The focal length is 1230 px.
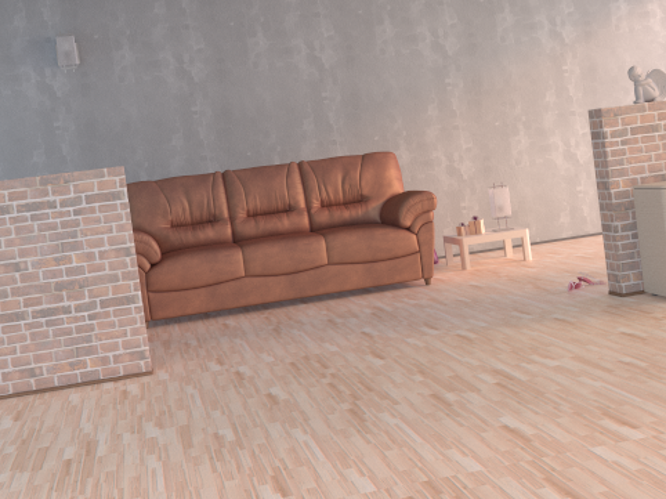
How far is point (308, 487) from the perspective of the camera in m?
3.77

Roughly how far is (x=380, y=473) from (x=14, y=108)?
667cm

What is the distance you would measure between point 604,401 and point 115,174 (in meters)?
2.96

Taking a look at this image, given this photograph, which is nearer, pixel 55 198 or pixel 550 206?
pixel 55 198

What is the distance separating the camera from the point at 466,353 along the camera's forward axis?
5.66 m

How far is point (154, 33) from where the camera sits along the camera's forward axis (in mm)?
9817

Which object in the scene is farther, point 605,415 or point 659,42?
point 659,42

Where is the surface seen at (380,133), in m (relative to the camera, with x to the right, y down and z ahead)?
(0.40, -0.96, 10.14)

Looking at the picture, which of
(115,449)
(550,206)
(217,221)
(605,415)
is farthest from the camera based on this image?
(550,206)

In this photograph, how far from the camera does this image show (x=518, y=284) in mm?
7901

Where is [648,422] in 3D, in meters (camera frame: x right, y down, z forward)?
(1.02, 0.56, 3.92)

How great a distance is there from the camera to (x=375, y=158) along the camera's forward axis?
30.1 feet

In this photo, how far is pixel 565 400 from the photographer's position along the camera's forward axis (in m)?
4.41

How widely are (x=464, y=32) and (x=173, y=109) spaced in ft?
8.18

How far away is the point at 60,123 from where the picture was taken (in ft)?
32.0

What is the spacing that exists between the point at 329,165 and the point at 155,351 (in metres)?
2.54

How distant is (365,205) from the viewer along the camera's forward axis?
356 inches

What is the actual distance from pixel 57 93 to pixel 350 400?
5.54 meters

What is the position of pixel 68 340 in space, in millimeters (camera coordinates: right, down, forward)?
(-1296, 446, 6249)

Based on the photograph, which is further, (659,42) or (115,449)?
(659,42)

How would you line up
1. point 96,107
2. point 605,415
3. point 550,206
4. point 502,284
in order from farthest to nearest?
point 550,206
point 96,107
point 502,284
point 605,415

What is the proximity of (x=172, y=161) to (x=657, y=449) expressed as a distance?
268 inches

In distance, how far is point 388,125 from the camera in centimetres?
1016
